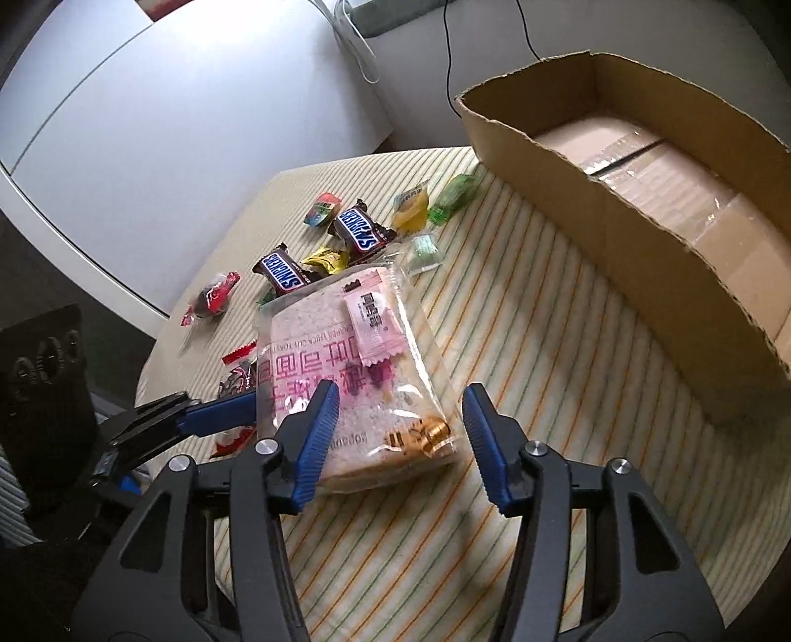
The width of the pink sachet is 1.9 cm.
Between the pink sachet and the green snack packet at [460, 190], the lens is nearest to the pink sachet.
